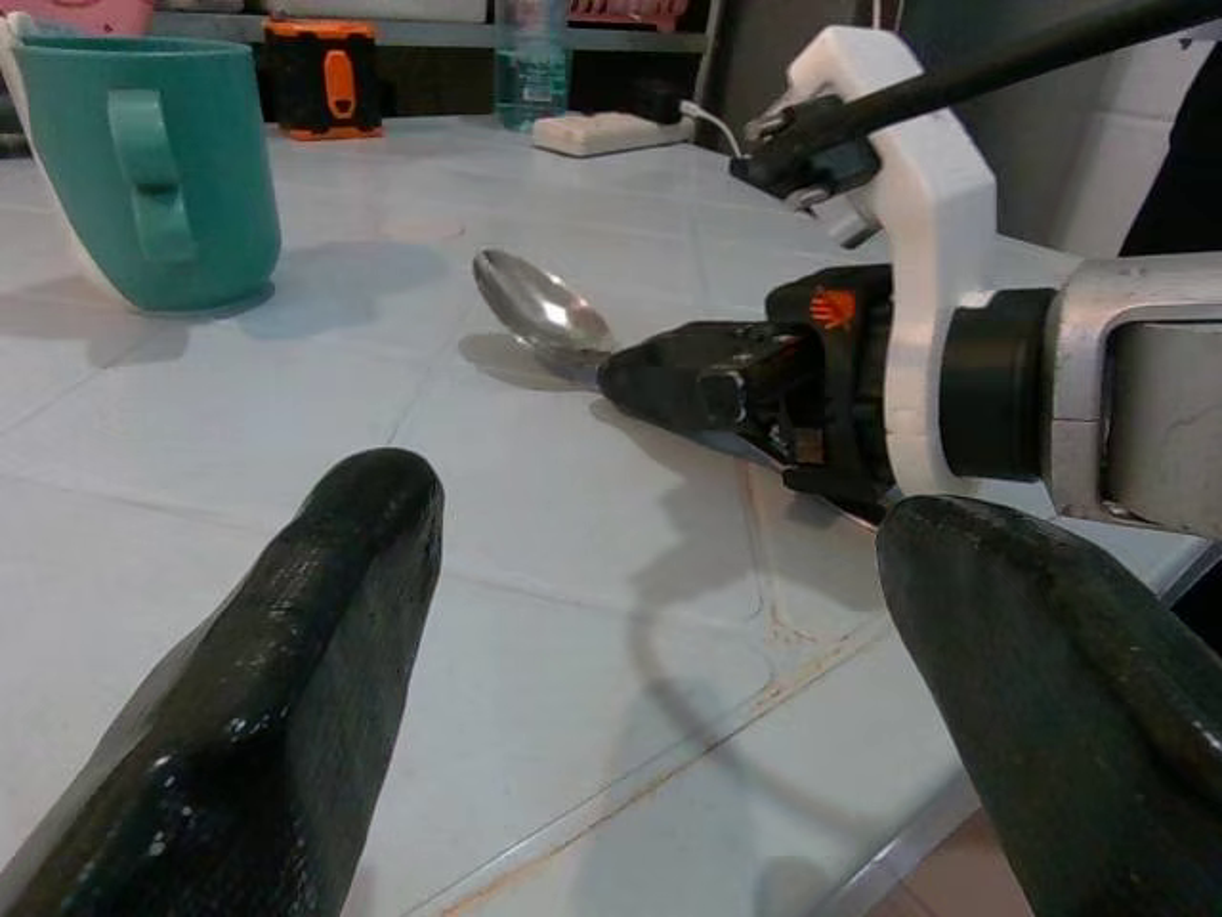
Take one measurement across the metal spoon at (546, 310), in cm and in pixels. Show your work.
Physical size ≈ 2.7 cm
Edges: (518, 339), (568, 289)
Size in pixels = √((568 - 518)² + (339 - 289)²) = 71 px
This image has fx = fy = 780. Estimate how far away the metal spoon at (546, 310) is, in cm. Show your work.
Distance from the camera = focal length × physical size / size in pixels = 780 × 2.7 / 71 = 29.7 cm
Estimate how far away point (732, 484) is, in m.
0.237
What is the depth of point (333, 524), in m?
0.076
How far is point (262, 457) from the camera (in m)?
0.230
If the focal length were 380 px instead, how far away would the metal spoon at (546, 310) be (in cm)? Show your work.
Distance from the camera = focal length × physical size / size in pixels = 380 × 2.7 / 71 = 14.5 cm
